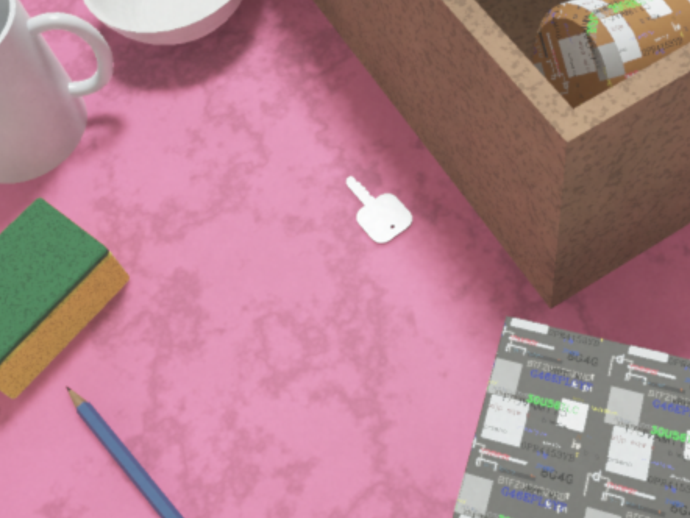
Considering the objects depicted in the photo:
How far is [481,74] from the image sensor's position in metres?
0.427

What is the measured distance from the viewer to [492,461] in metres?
0.395

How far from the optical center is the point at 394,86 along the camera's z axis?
1.911 ft

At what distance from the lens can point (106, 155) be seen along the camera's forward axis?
625 millimetres

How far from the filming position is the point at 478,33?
41.0 cm

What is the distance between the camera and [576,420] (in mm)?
397

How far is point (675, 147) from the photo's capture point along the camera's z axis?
0.439 meters
